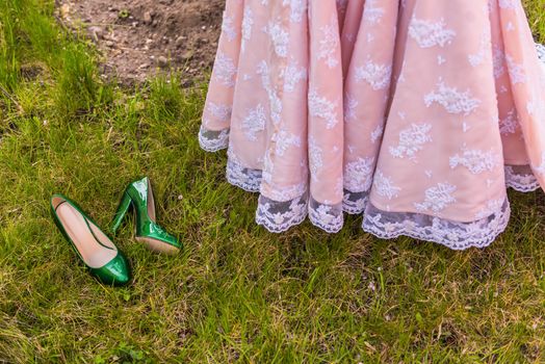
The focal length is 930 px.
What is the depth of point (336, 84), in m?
1.513
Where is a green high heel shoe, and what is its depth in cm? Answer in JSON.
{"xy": [89, 242], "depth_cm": 179.2}
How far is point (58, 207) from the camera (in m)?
1.805
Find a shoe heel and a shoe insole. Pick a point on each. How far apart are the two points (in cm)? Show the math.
Shoe heel: at (121, 211), depth ≈ 184.7 cm
Shoe insole: at (86, 237), depth ≈ 179.4 cm
Offset in the image plane ≈ 7.6 cm
Depth offset = 184.7 - 179.4 = 5.3 cm
Distance = sqrt(offset in the image plane^2 + depth offset^2) = sqrt(7.6^2 + 5.3^2) = 9.3 cm
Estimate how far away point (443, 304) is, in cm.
170.5
